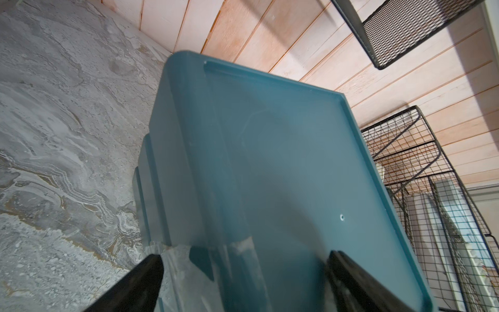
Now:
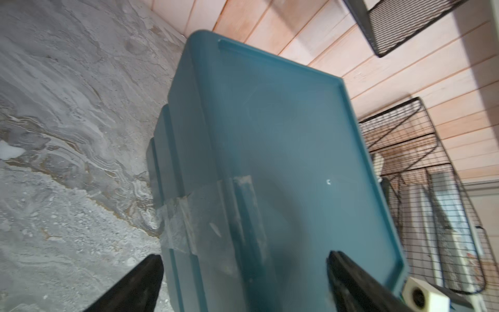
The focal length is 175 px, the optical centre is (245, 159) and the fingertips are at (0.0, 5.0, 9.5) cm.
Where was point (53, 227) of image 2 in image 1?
[19, 279]
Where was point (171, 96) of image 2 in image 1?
[152, 125]
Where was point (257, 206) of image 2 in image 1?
[262, 278]
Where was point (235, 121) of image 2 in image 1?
[230, 161]
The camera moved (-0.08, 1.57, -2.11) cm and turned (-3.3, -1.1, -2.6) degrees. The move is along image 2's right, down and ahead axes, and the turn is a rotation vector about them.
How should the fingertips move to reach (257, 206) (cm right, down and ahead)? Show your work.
Match in image 1: (262, 278)
Lens distortion: small
With the camera's turn undone = (262, 278) rotated by (3.3, 1.1, 2.6) degrees = (260, 265)
Shift in y = 265 - 206 = 59 px
Pixels from centre = 265 - 159 = 106 px
Depth = (focal length * move down - pixels from centre * move ahead) / shift = (175 * 1.57 - 106 * (-2.11)) / 59 = (274.75 - (-223.66)) / 59 = 498.41 / 59 = 8.4 cm
Right of the camera: about 0.6 cm
Down from the camera: about 2.1 cm
From the fingertips = (right, down, depth) - fingertips = (0.6, 2.1, 8.4) - (0.0, 5.0, 9.5) = (0.6, -2.9, -1.1) cm
Between the fingers? no
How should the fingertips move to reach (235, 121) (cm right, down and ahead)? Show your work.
Match in image 1: (230, 161)
Lens distortion: small, but non-square pixels can throw off triangulation
Depth by eye: about 9.5 cm
Right of the camera: about -0.5 cm
Down from the camera: about -1.9 cm
From the fingertips = (right, down, depth) - fingertips = (-0.5, -1.9, 9.5) - (0.0, 5.0, 9.5) = (-0.5, -6.9, 0.0) cm
Between the fingers? no
